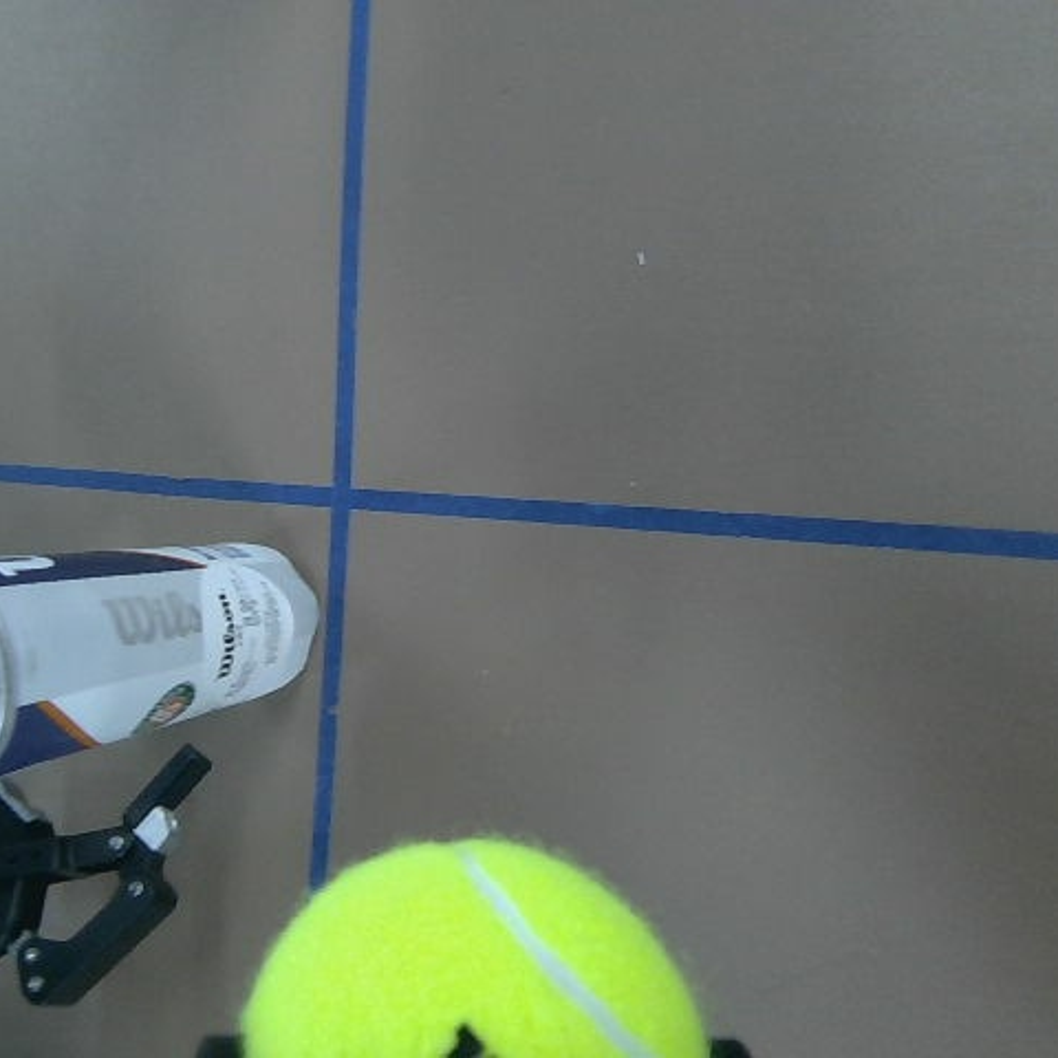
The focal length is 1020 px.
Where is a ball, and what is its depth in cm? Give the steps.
Location: (479, 946)
Edge pixels: (272, 947), (662, 947)
Apparent span = 662 - 272 = 390 px
Physical span: about 5.2 cm
Distance = focal length * physical span / apparent span = 1020 * 5.2 / 390 = 13.6 cm
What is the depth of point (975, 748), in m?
0.384
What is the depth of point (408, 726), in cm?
48.0
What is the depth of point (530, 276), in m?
0.452
